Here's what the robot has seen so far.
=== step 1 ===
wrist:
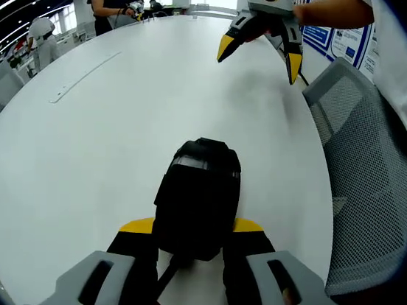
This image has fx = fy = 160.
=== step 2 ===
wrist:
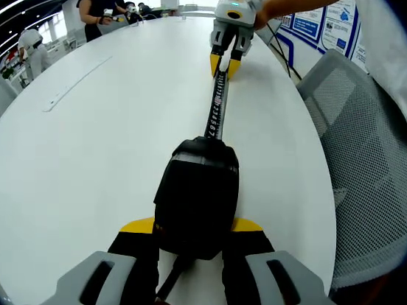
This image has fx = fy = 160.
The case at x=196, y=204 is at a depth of 69 millimetres.
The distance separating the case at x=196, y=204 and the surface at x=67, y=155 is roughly 224 millimetres.
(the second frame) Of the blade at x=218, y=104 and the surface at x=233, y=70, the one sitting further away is the surface at x=233, y=70.
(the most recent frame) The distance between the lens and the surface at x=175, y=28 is 696 millimetres.
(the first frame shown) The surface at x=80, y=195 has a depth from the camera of 140 millimetres.
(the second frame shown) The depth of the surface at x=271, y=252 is 66 millimetres.
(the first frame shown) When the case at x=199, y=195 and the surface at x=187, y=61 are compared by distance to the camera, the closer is the case at x=199, y=195.
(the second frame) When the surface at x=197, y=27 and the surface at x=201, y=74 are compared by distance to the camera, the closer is the surface at x=201, y=74.
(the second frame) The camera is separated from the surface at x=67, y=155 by 168 millimetres.
